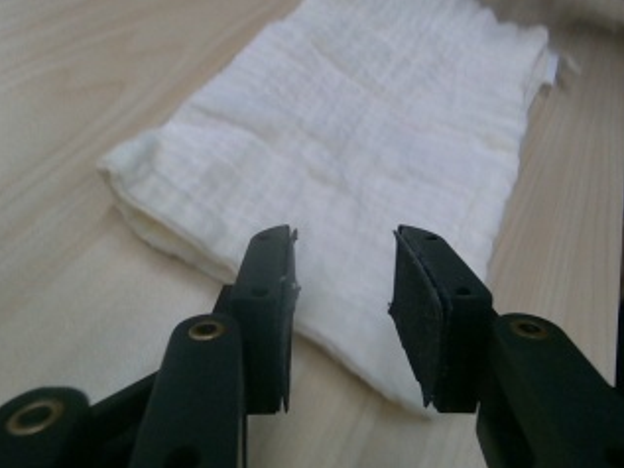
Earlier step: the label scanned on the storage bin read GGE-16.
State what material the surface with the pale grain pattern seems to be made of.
Wood or wood laminate
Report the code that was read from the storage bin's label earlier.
GGE-16
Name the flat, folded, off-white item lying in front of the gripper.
A folded cloth
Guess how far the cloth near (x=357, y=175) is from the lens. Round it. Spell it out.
Nineteen centimetres.
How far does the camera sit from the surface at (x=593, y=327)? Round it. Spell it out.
Eighteen centimetres.
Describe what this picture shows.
A black two-fingered gripper is held open over a folded white cloth lying on a light wood-grain surface.
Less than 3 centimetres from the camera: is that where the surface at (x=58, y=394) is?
Nope.
